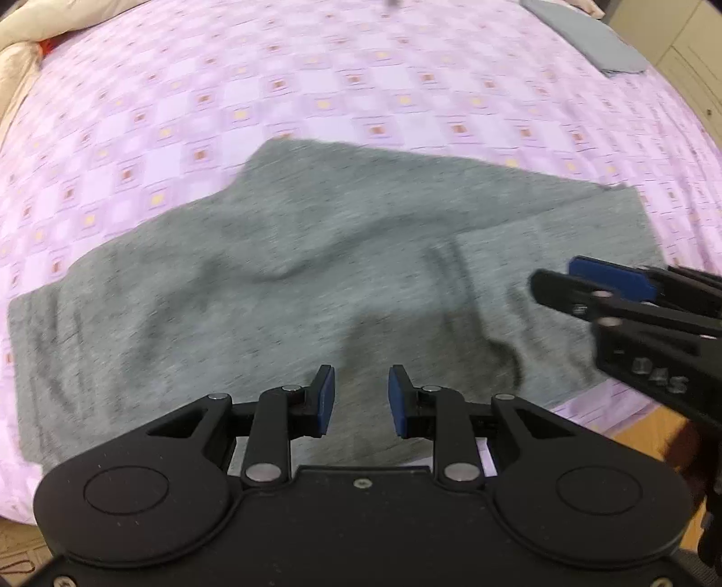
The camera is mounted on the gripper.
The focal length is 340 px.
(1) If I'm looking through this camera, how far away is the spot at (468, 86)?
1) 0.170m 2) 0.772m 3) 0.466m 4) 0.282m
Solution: 4
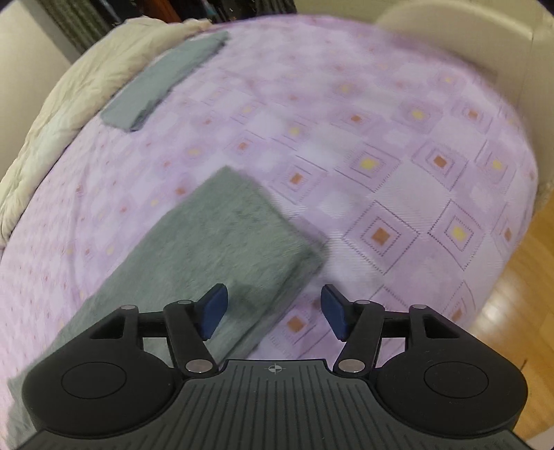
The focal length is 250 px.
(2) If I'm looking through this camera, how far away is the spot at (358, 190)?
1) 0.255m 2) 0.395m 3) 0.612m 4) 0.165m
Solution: 4
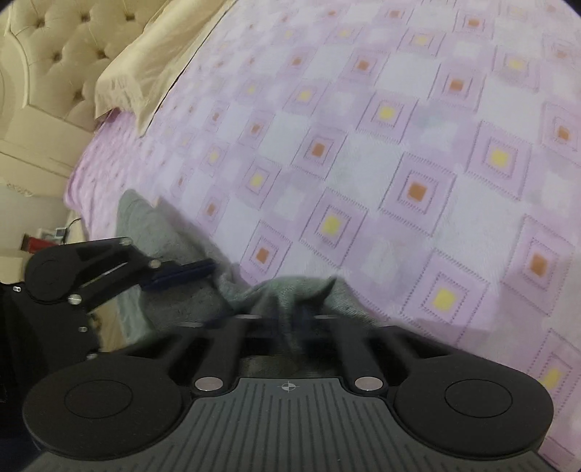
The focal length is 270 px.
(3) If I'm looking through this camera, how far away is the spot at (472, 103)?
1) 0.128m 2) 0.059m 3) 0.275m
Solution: 1
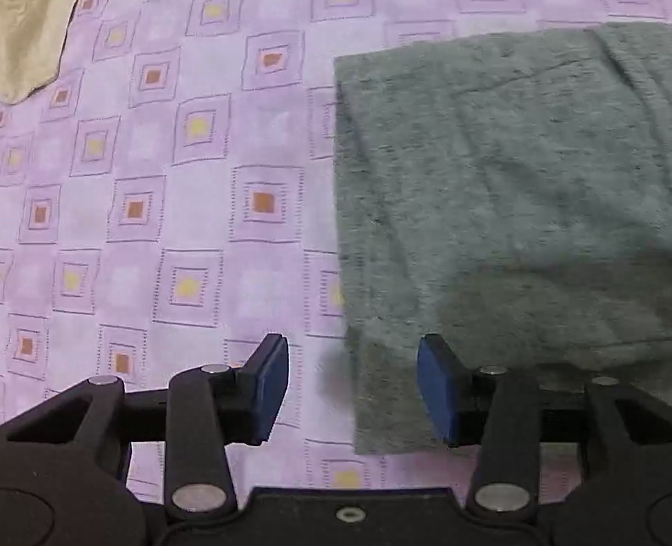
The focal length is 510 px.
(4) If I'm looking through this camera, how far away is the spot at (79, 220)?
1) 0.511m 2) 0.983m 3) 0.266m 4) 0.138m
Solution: 3
